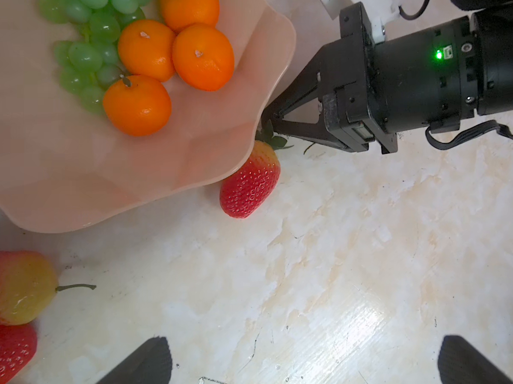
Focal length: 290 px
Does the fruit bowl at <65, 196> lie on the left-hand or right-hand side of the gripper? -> Left.
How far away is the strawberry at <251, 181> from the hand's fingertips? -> Around 13.8 centimetres.
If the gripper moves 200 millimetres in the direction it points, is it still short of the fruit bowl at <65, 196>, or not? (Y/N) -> N.
